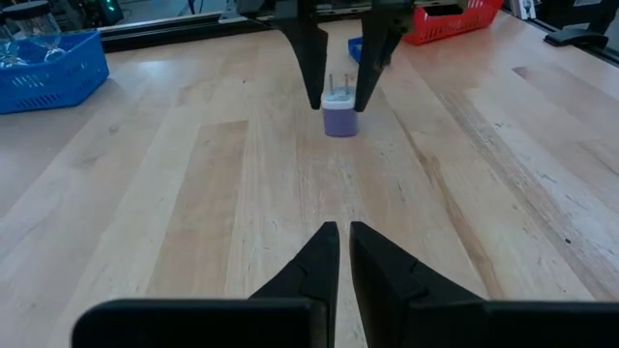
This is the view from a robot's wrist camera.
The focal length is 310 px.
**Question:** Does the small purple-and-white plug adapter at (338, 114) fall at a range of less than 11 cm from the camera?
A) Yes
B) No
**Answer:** B

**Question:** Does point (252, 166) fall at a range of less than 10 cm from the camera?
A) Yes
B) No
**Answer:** B

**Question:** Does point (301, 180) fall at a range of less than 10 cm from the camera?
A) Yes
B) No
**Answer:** B

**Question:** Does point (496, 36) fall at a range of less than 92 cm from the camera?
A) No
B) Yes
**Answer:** B

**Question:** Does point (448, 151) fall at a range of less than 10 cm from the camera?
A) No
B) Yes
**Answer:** A

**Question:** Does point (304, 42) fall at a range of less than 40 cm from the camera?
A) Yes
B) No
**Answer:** A

